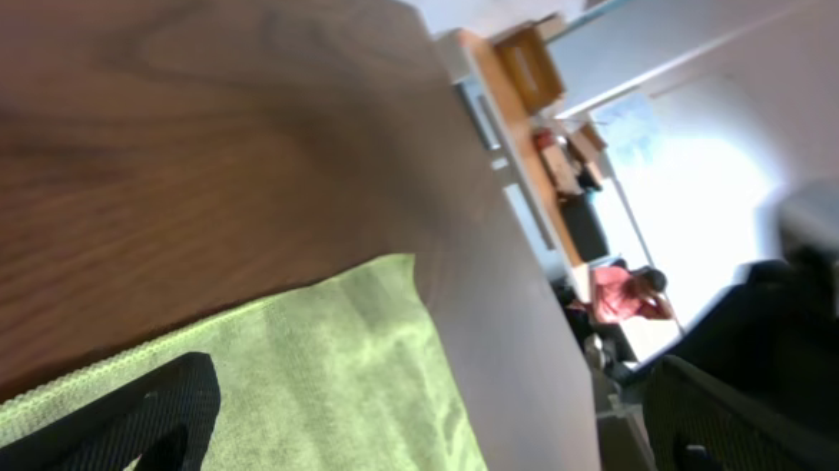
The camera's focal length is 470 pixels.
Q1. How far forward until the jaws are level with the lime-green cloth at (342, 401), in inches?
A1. 4.9 in

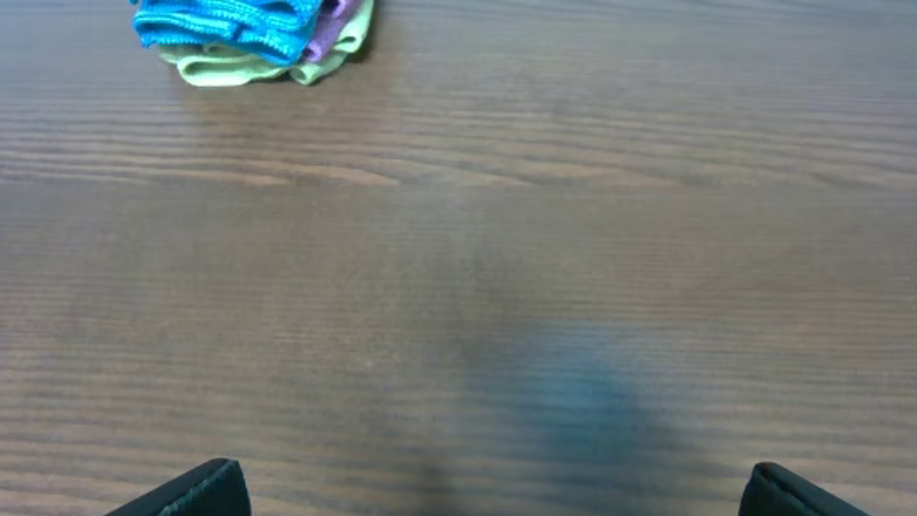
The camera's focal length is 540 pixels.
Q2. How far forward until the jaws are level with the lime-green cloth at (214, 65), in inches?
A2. 12.0 in

